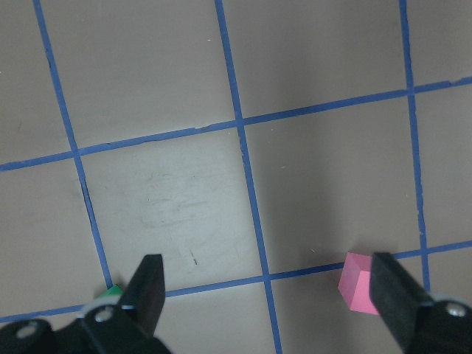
sideways move needed to align with the pink cube near (355, 280)? (in centimetres) Just the number. Count right as positive.
=> +13.4
Let me know the depth of the pink cube near (355, 280). (in centimetres) Just the number.
=> 46.2
